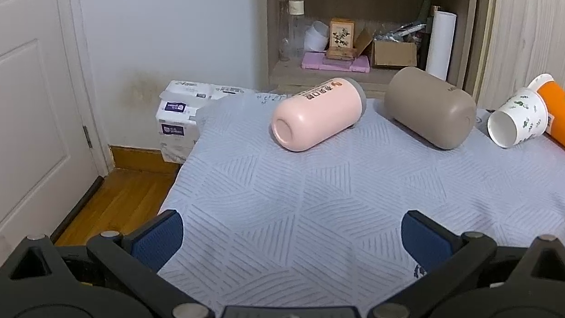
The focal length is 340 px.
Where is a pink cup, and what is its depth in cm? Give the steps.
Location: (321, 112)
Edges: (307, 90), (330, 136)
Span in the image = √((330 − 307)² + (136 − 90)²) = 51 px
True span ≈ 5.9 cm
Depth = focal length × true span / span in the image = 340 × 5.9 / 51 = 39.3 cm
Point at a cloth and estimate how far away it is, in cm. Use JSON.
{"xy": [280, 227], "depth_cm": 28.3}
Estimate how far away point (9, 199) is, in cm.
86.5
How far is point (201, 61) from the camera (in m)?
1.201
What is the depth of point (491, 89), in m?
0.672
